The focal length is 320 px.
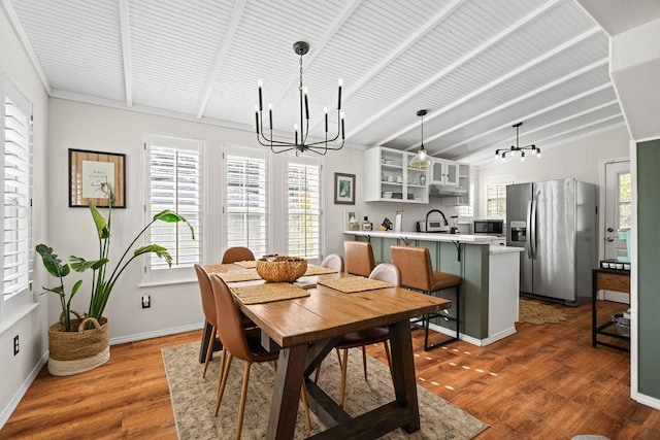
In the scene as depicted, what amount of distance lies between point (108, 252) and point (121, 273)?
0.78 feet

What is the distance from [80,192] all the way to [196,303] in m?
1.57

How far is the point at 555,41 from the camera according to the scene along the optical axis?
2623 mm

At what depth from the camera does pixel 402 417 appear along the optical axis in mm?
1767

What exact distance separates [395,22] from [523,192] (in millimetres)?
4052

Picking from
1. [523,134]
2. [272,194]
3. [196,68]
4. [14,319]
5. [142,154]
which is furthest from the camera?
[523,134]

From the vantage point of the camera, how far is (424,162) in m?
3.72

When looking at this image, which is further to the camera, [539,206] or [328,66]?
[539,206]

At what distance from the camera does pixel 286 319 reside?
1.39 meters

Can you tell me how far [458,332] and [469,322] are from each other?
18 cm

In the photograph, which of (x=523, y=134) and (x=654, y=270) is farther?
(x=523, y=134)

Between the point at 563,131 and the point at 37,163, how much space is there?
649 centimetres

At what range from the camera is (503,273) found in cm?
331

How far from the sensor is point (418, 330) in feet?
11.6

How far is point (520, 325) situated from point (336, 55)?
355cm

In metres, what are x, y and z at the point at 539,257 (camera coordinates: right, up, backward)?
(3.26, -0.58, -4.92)

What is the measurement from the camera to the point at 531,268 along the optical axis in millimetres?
5000

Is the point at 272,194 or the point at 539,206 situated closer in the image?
the point at 272,194

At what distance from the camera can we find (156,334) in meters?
3.32

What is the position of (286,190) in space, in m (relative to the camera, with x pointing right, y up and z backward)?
(-0.57, 0.39, -4.11)

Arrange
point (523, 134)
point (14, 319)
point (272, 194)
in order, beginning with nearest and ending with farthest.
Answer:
point (14, 319) < point (272, 194) < point (523, 134)

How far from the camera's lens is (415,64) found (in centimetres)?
282

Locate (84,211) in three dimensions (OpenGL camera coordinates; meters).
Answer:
(-2.31, 0.08, -2.98)
